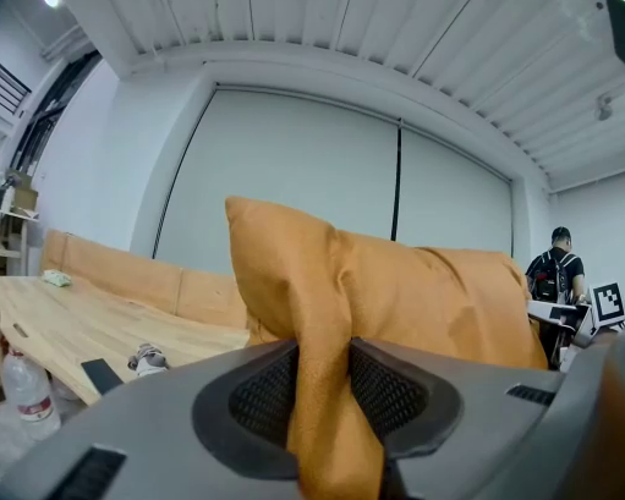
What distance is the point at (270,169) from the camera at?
129 cm
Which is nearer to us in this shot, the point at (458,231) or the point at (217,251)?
the point at (217,251)
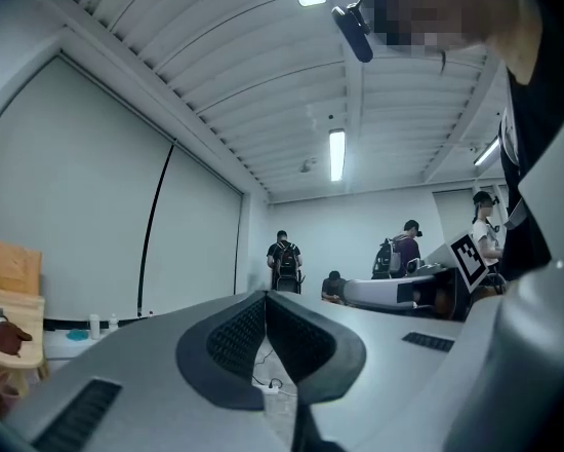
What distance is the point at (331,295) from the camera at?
254 cm
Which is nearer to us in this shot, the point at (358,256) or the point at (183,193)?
the point at (183,193)
